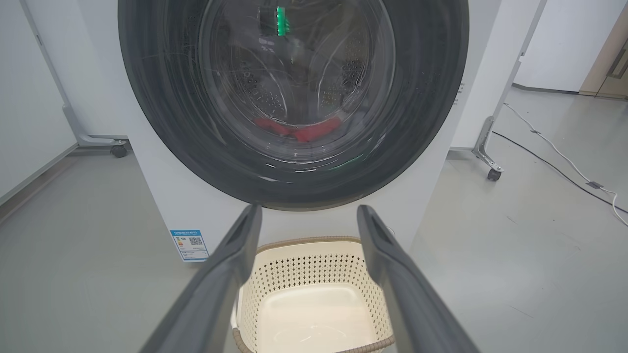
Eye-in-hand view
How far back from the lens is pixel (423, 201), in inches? 19.8 in
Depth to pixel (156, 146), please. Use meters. 0.396 m
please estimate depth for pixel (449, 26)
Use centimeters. 30.3 cm
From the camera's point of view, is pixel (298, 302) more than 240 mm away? yes
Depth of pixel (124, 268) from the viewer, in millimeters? 556 mm
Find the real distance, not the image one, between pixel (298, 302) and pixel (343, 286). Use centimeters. 10.3 cm
